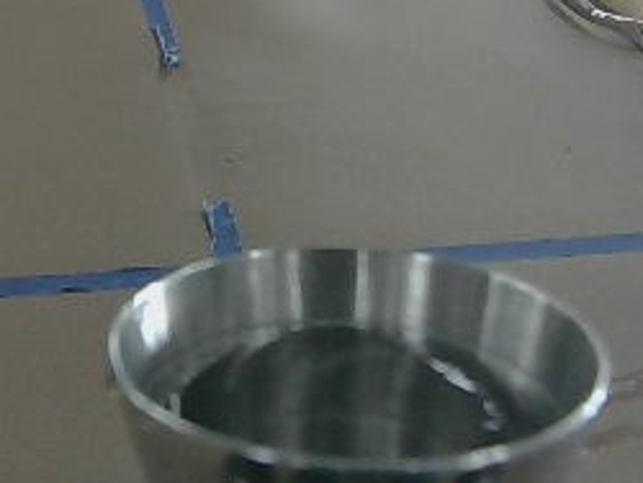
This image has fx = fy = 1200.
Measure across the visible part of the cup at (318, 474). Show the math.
Real span ≈ 5.4 cm
Opposite edges: (147, 474), (561, 474)
Span in pixels = 561 - 147 = 414 px
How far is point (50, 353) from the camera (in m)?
0.317
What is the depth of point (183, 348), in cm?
18.4
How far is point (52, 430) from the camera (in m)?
0.289
